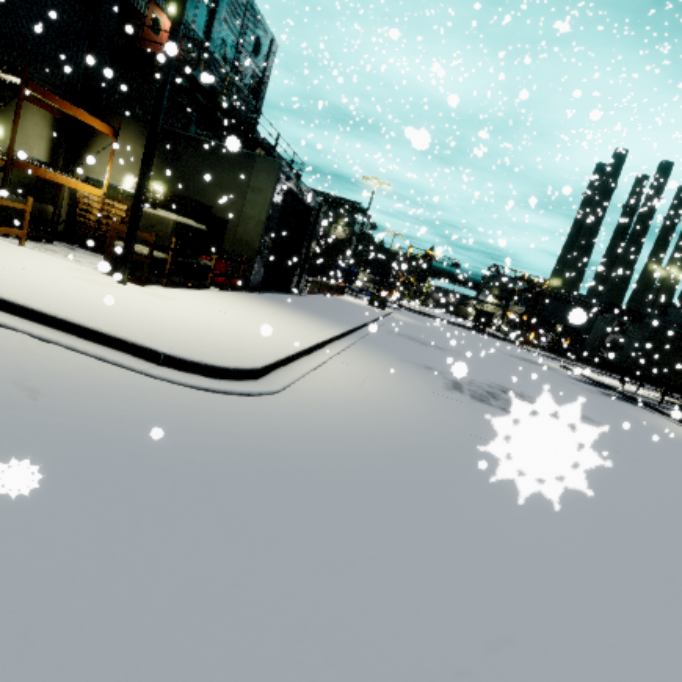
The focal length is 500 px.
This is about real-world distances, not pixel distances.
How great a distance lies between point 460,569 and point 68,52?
21880 mm

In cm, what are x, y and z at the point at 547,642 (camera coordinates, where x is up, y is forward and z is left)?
(-202, 319, -139)

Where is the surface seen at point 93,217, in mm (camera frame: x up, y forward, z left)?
(4448, 18908, 9064)

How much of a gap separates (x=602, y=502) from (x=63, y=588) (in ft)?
22.3

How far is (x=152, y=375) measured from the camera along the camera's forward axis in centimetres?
632

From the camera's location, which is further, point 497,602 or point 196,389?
point 196,389

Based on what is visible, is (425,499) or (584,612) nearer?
(584,612)

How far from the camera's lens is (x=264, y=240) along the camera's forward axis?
1953cm

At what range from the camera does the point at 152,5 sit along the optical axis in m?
22.3

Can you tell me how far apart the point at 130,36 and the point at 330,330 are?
16084 mm

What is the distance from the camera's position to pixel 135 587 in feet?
8.65

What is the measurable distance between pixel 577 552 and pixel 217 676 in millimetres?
3951

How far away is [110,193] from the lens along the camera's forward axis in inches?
798

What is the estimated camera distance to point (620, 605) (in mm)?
3992

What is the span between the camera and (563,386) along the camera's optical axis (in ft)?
80.1

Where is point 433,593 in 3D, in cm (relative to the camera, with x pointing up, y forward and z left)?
(-178, 339, -65)

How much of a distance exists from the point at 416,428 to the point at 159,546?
17.2 feet

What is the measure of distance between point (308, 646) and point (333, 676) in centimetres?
21

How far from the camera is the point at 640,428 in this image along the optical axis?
16796 mm

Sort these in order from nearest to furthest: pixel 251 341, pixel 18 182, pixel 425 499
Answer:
pixel 425 499, pixel 251 341, pixel 18 182

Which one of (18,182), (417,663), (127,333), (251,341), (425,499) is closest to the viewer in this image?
(417,663)

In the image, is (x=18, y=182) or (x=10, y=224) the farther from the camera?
(x=18, y=182)

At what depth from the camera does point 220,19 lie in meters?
27.4
